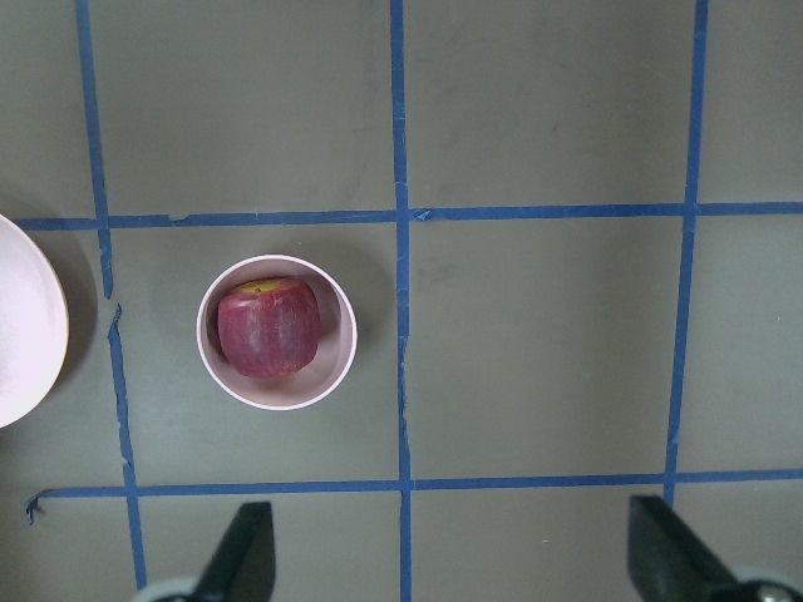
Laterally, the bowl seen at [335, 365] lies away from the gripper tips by 0.069 m to the left.
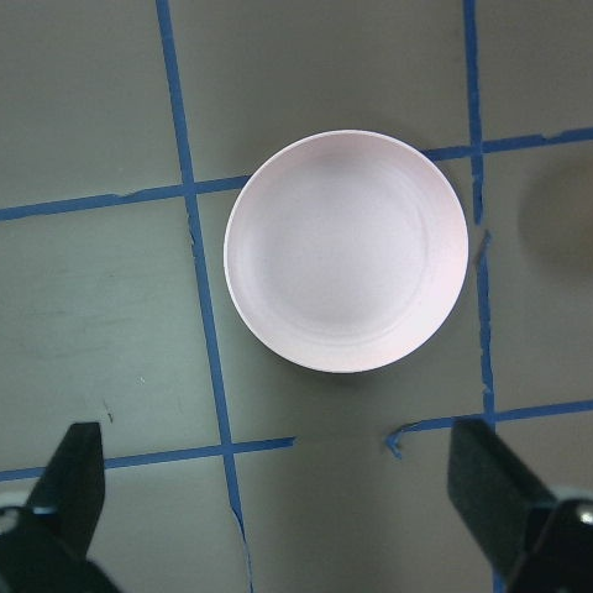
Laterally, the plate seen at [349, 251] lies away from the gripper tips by 0.078 m to the right.
